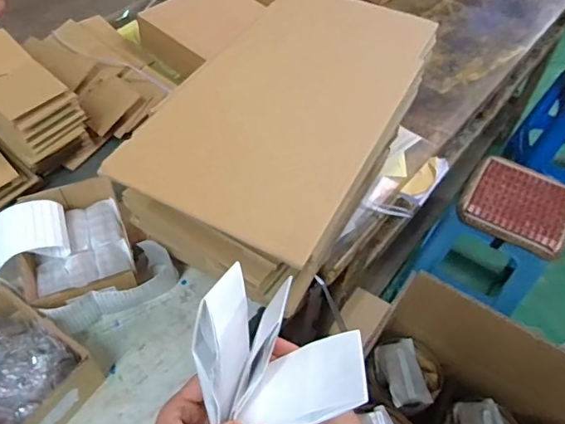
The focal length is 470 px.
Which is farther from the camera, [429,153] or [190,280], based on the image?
[429,153]

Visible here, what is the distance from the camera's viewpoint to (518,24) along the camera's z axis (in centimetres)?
130.6

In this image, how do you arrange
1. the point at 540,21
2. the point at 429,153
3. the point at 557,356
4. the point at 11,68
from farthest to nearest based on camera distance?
the point at 540,21 > the point at 429,153 > the point at 11,68 > the point at 557,356

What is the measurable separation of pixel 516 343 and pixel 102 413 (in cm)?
58.2

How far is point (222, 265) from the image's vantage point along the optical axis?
0.636 metres

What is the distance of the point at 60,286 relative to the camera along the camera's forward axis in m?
0.687

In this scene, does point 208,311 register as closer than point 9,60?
Yes

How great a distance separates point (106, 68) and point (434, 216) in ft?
3.705

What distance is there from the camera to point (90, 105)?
91.9cm

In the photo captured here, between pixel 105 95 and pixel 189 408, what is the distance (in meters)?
0.730

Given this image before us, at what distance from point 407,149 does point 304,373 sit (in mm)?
680

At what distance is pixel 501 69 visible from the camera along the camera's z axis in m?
1.161

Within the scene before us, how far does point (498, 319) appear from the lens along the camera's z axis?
2.254 ft

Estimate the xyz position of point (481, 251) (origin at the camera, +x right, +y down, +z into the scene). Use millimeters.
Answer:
(666, 135, 1653)

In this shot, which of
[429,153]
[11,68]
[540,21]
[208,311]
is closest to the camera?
[208,311]

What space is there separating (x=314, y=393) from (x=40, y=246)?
522mm

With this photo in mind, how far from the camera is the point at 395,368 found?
0.768m

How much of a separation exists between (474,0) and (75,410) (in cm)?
138.5

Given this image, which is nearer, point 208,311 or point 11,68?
point 208,311

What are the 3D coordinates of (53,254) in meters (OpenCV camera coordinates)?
(-0.357, 0.066, 0.710)

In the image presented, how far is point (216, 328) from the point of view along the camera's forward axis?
0.327 meters

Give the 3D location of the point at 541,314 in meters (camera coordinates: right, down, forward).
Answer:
(0.788, 0.314, 1.515)

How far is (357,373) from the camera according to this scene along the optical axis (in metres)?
0.340
